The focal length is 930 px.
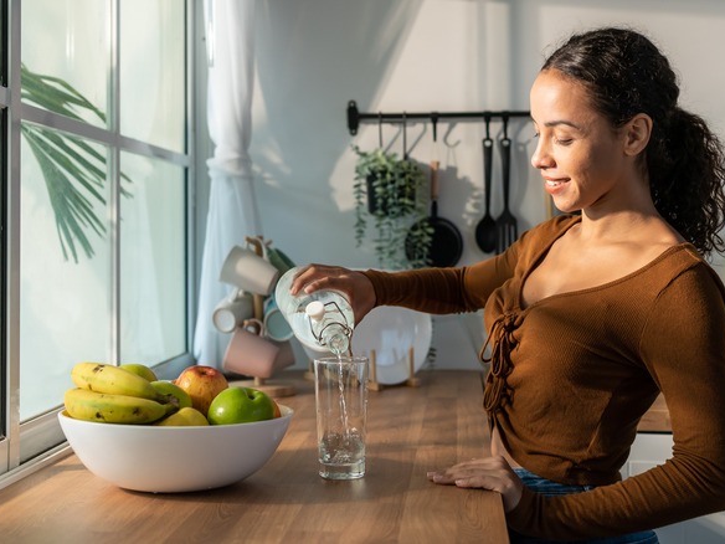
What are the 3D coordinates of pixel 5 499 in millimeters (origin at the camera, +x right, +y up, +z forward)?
(-486, -310, 1281)

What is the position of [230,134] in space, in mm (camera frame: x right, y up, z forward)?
(-355, 369, 2512)

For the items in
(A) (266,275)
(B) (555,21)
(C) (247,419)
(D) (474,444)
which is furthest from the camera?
(B) (555,21)

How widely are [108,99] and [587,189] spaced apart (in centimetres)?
121

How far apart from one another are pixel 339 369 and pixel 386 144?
151 cm

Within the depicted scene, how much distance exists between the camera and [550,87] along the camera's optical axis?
1.27 m

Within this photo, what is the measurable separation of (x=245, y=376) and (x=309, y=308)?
1.12 m

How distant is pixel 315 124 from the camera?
272cm

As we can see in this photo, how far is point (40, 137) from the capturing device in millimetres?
1704

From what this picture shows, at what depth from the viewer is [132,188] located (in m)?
2.22

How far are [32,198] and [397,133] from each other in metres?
1.26

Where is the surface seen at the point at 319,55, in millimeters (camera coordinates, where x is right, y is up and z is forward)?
(-125, 634, 2726)

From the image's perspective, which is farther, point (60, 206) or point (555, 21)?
point (555, 21)

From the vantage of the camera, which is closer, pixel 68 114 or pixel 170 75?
pixel 68 114

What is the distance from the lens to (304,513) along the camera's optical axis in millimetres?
1157

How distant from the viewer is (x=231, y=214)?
2488 millimetres

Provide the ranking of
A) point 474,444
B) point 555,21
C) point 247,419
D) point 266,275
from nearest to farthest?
1. point 247,419
2. point 474,444
3. point 266,275
4. point 555,21

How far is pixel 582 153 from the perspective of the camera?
1.24 m

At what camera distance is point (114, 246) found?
6.78ft

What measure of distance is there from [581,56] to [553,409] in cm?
48

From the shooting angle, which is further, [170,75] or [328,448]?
[170,75]

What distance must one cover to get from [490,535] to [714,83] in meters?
1.96

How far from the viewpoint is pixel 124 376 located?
4.06 ft
